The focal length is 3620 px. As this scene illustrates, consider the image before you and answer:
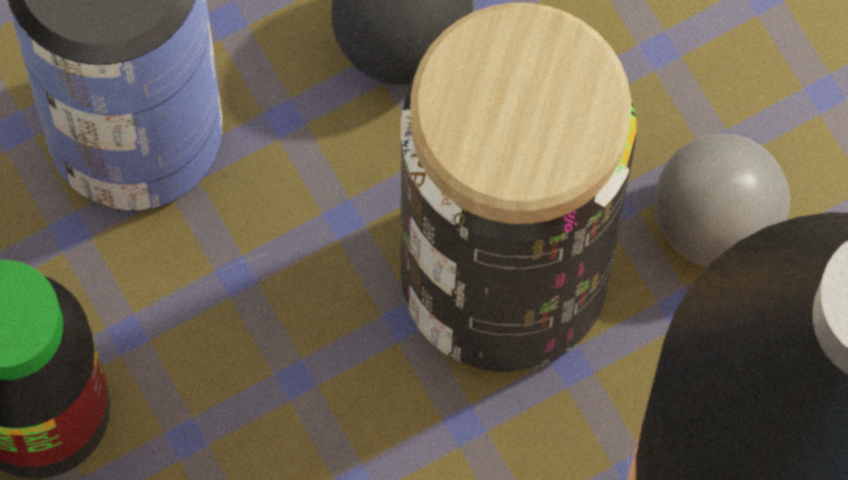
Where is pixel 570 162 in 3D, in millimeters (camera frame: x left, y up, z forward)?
(-38, 20, 930)

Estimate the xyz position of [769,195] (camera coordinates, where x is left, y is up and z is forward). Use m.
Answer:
(-0.101, 0.013, 1.053)

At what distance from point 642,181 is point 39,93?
0.627ft

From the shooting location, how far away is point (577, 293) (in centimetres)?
101.1

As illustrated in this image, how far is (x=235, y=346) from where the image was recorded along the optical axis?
3.524ft

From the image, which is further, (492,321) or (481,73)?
(492,321)

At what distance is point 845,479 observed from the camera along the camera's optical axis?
0.793 meters

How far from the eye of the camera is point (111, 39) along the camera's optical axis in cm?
96.0

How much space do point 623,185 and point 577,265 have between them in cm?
3.6

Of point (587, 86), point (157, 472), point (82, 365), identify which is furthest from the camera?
point (157, 472)

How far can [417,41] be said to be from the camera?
1065 mm

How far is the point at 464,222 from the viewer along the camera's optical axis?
3.099 feet

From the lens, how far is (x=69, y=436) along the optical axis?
1031 millimetres

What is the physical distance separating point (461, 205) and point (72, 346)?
125 millimetres

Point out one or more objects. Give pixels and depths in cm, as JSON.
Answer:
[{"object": "jar", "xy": [513, 185], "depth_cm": 92.8}]

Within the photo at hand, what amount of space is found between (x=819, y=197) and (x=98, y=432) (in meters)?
0.228

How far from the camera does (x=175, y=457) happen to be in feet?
3.490

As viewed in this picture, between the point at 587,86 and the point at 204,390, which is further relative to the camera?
the point at 204,390
